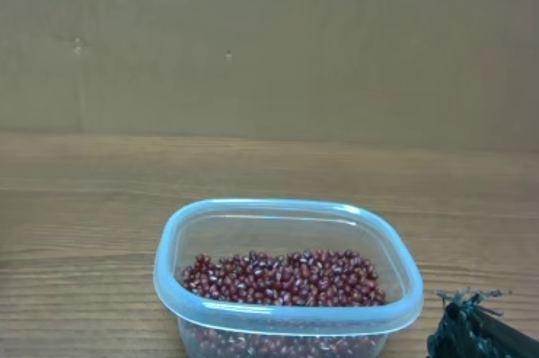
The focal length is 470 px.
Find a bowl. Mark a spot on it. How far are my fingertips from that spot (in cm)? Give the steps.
Where the fingertips would meet: pixel (209, 325), depth: about 9.5 cm
Bowl: pixel (248, 341), depth: about 26.3 cm
Forward = object depth - fingertip depth = 26.3 - 9.5 = 16.8 cm
Right of the fingertips: about 2.2 cm
Down from the fingertips: about 7.1 cm
Distance = sqrt(forward^2 + right^2 + down^2) = sqrt(16.8^2 + 2.2^2 + 7.1^2) = 18.4 cm
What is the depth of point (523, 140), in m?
0.62
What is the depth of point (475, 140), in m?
0.63
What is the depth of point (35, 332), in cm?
32.3
